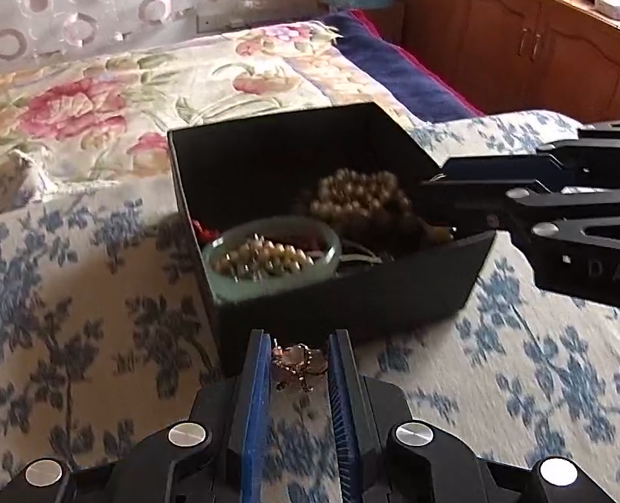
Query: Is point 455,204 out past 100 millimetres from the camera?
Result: yes
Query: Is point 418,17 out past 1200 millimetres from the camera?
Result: yes
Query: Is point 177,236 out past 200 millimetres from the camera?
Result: yes
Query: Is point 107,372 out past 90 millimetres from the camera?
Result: yes
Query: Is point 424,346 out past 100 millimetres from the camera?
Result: yes
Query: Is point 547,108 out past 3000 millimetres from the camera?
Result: no
